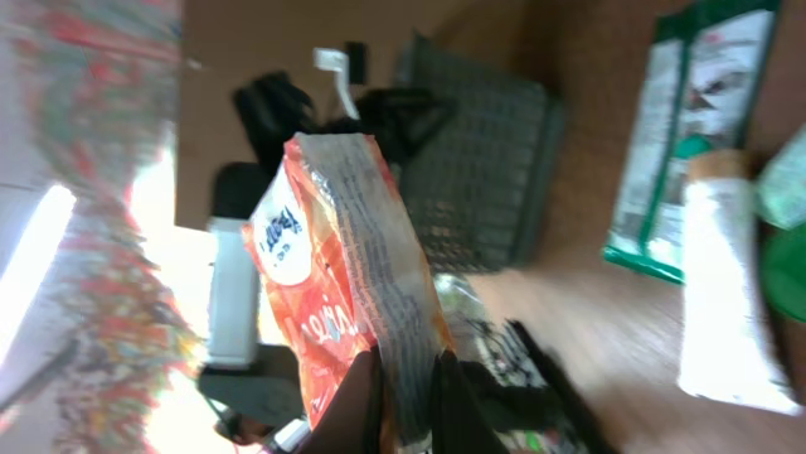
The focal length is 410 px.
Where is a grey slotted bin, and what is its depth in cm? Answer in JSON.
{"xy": [474, 178], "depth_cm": 68.6}
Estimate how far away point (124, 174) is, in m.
1.637
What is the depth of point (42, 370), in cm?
173.7
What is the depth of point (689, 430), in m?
0.391
